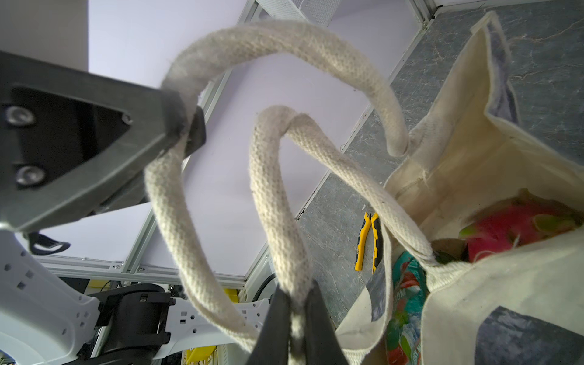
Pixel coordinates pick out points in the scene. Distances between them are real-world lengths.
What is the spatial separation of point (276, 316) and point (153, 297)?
33.3 cm

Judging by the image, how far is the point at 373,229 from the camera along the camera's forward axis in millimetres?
452

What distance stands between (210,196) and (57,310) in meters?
0.39

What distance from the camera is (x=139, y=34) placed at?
388 millimetres

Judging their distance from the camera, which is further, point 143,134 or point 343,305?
point 343,305

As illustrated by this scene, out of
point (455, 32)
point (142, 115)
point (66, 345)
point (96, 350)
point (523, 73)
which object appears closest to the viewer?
point (142, 115)

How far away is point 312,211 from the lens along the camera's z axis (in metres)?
0.64

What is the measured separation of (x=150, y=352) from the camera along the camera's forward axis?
265 mm

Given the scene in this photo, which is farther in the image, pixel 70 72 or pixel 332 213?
pixel 332 213

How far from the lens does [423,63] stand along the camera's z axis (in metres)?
0.51

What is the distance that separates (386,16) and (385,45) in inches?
2.52

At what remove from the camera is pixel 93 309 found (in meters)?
0.25

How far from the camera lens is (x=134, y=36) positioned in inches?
15.25

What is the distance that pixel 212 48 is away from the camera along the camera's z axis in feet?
0.24

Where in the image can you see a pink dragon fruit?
(505,227)

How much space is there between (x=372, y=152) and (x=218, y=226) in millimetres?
507

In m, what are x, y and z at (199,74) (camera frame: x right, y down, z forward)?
(-0.035, -0.035, 0.075)

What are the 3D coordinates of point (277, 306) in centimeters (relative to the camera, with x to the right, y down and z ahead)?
(-0.7, 4.6, 7.7)
